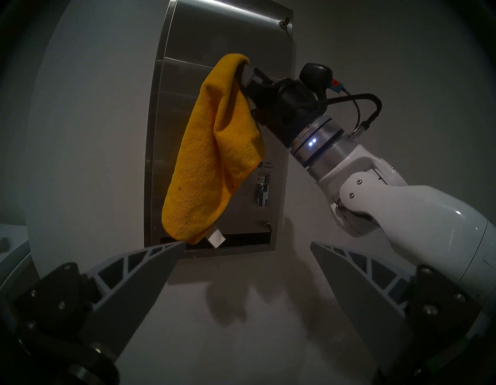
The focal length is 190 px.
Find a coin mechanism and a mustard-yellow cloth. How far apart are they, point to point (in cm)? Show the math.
Coin mechanism: pixel (263, 189), depth ≈ 45.4 cm
Mustard-yellow cloth: pixel (215, 156), depth ≈ 26.2 cm
Difference across the image ≈ 9.3 cm
Depth difference = 45.4 - 26.2 = 19.2 cm
Straight-line distance = √(difference across the image² + depth difference²) = √(9.3² + 19.2²) = 21.3 cm
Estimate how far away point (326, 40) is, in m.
0.550
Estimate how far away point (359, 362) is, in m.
0.558
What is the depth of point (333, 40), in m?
0.563
